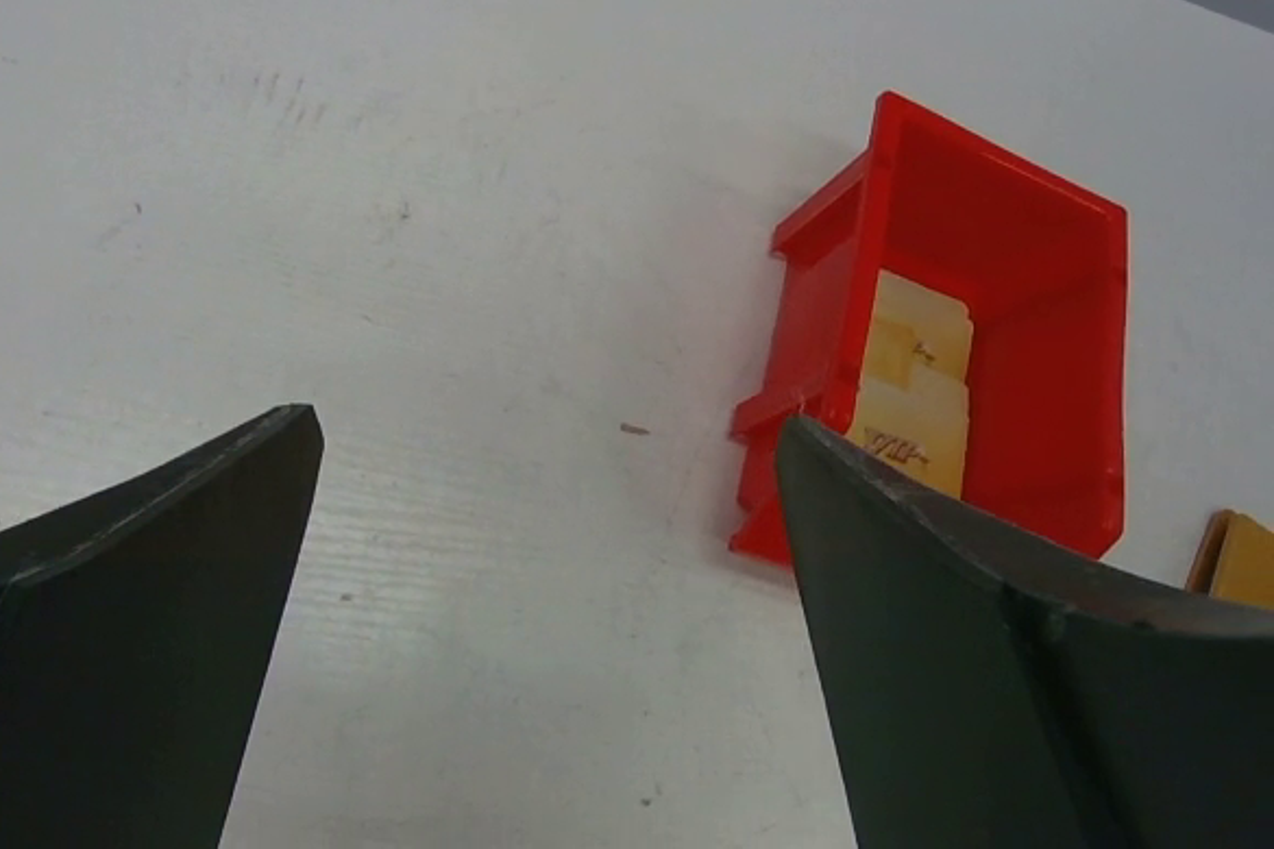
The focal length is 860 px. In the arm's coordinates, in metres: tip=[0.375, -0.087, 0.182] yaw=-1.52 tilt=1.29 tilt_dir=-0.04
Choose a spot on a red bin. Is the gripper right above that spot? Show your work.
Red bin: pixel (937, 207)
Going straight down, the gripper lands at: (415, 558)
Offset right in the image ≈ 0.203 m
Offset up in the image ≈ 0.150 m
Image right, in the arm's axes = (cos(yaw), sin(yaw)) = (cos(-1.52), sin(-1.52)) = (0.051, -0.999)
Image up, in the arm's axes = (-sin(yaw), cos(yaw)) = (0.999, 0.051)
Move = offset right · image right + offset up · image up = 0.203 · (0.051, -0.999) + 0.150 · (0.999, 0.051) = (0.160, -0.195) m
New position = tip + move = (0.375, -0.087) + (0.160, -0.195) = (0.535, -0.282) m
Distance to move = √(0.160² + (-0.195)²) = 0.252 m
Lined up (within 0.02 m)? 0.252 ≥ 0.02, so no
